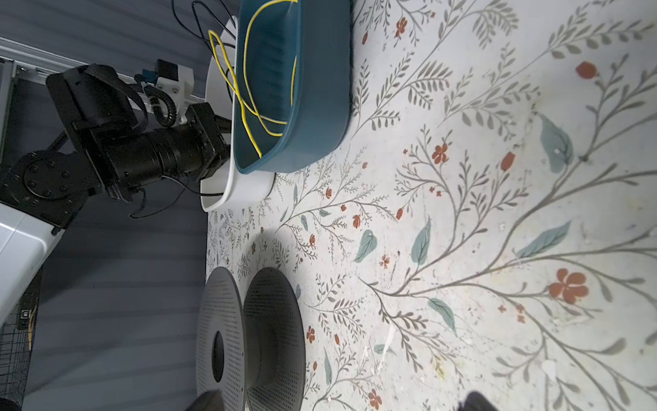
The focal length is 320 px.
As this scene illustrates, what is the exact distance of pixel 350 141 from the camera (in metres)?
0.31

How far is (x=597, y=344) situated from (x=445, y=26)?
7.91 inches

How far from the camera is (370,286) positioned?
0.853 ft

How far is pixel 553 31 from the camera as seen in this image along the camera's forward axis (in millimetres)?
165

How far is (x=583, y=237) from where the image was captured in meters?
0.14

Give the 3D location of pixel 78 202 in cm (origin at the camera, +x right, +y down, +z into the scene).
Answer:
(-26.9, -0.2, 35.6)

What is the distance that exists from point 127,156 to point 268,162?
0.19m

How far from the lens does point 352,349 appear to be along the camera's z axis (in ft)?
0.88

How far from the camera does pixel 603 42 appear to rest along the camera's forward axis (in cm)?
14.6

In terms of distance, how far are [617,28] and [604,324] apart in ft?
0.41

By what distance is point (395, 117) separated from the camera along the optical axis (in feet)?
0.85

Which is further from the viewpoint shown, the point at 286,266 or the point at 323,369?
the point at 286,266

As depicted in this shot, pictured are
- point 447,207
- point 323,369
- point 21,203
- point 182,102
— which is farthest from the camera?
point 182,102

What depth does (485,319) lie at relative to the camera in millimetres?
175

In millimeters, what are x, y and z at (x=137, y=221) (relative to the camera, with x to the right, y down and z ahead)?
(-416, 37, 712)

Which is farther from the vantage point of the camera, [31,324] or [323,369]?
[31,324]

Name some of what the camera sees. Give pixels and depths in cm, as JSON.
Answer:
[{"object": "table", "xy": [341, 403], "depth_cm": 27.3}]

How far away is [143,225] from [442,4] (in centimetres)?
71.2
